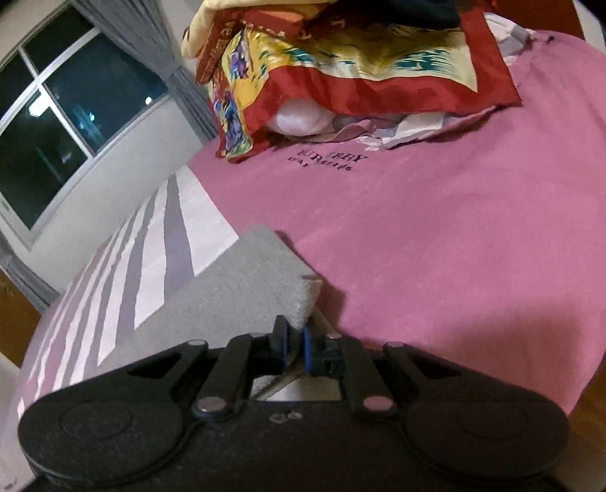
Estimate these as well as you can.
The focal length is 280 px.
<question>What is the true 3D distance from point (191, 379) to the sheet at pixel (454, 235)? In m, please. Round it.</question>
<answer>approx 0.16 metres</answer>
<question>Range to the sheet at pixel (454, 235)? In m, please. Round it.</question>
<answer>Around 0.15 metres.</answer>
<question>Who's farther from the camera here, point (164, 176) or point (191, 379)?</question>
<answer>Point (164, 176).</answer>
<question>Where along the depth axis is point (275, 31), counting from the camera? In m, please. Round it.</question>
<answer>0.29 metres or so.</answer>
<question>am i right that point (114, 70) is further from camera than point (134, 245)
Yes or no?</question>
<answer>Yes.</answer>
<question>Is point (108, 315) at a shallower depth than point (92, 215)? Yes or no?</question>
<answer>Yes.</answer>
